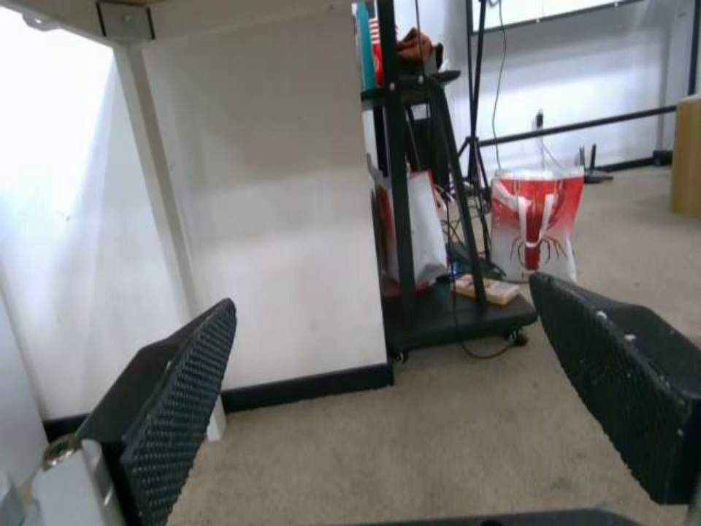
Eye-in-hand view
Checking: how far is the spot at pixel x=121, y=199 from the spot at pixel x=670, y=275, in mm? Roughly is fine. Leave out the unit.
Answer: 1671
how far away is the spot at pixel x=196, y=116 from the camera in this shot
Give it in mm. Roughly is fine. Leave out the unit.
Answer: 782
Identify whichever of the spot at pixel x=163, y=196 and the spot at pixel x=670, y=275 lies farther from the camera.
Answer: spot at pixel x=670, y=275
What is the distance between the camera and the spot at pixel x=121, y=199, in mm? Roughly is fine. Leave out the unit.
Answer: 816
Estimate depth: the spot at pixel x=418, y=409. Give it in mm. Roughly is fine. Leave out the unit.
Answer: 832
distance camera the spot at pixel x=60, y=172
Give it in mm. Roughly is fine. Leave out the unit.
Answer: 799
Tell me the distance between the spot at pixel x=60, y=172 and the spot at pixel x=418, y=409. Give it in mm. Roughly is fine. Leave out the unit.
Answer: 926
